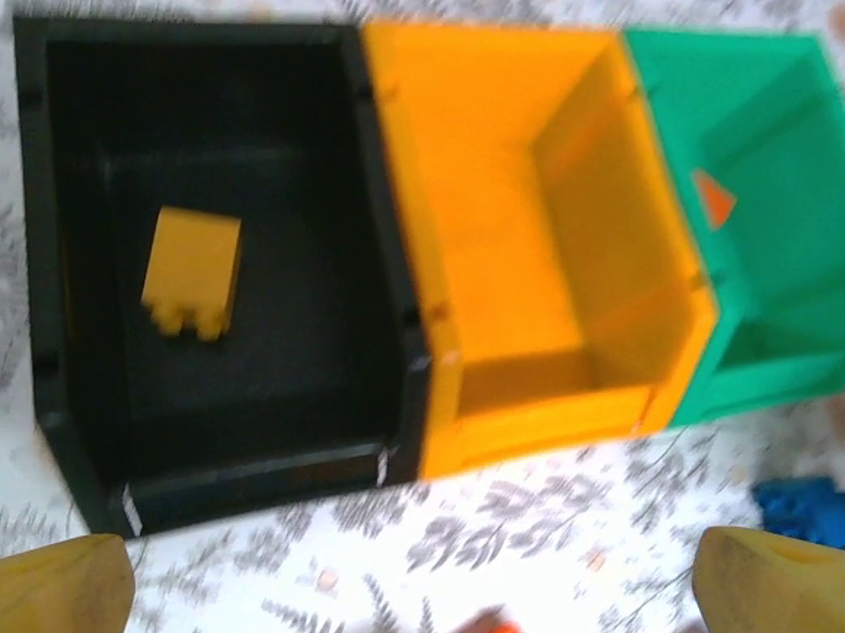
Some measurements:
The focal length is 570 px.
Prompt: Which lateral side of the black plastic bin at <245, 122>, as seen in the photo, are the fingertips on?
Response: Right.

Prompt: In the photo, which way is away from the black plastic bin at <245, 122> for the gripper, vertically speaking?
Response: Down.

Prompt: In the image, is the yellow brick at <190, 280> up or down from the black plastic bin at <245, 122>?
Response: Down.

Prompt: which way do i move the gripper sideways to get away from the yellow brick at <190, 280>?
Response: Right.

